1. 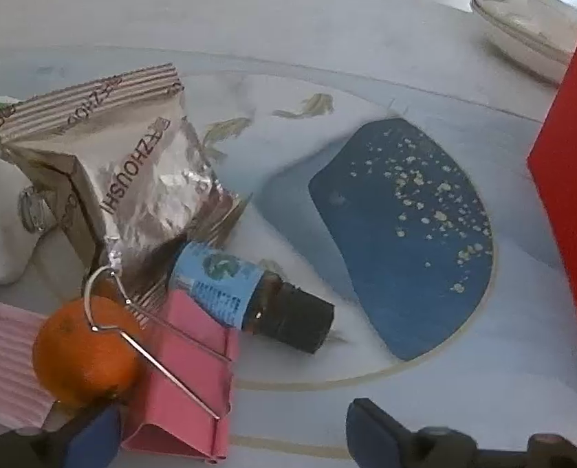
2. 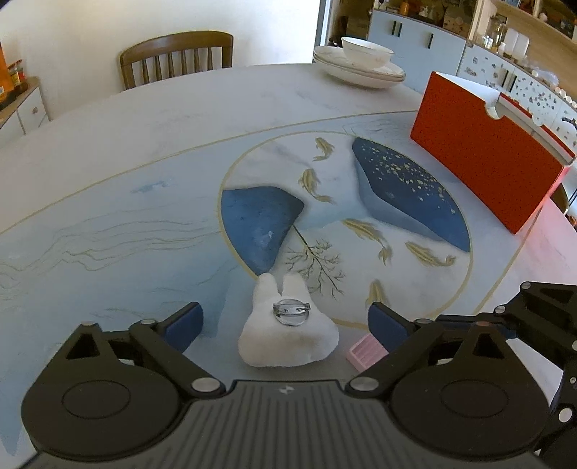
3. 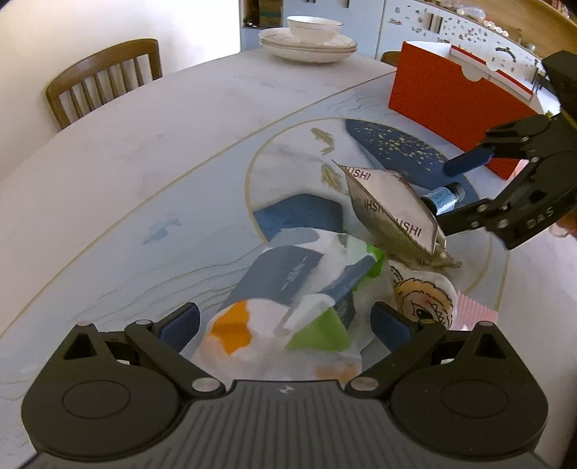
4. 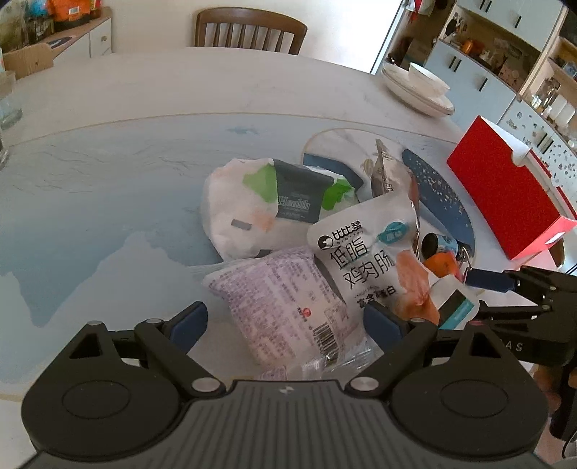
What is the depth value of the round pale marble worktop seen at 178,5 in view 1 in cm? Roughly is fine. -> About 46 centimeters from the camera.
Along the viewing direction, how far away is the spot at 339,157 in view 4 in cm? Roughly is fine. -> Roughly 30 centimeters.
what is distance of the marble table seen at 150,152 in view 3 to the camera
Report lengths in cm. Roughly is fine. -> About 26 centimeters.
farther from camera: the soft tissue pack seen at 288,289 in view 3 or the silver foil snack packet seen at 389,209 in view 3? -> My answer is the silver foil snack packet.
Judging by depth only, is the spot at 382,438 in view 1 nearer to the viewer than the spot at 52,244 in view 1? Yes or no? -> yes
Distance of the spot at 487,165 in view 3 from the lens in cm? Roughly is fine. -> I'd say 28 centimeters.
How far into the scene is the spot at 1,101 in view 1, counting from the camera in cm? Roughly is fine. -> Its depth is about 21 centimeters.
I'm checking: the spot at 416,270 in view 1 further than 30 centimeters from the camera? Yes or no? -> no
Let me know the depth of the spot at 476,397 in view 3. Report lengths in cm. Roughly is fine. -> I'd estimate 4 centimeters.
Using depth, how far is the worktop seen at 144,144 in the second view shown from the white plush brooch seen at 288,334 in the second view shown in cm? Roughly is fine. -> My estimate is 28 centimeters.
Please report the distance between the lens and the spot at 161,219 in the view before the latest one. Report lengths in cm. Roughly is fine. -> Roughly 21 centimeters from the viewpoint.
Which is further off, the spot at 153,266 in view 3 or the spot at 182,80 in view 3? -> The spot at 182,80 in view 3 is the more distant one.
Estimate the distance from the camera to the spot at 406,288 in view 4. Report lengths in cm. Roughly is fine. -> About 14 centimeters from the camera.
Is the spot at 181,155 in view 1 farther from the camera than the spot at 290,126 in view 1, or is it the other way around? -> The spot at 290,126 in view 1 is further.
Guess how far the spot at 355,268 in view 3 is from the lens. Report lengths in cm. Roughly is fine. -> I'd say 12 centimeters.
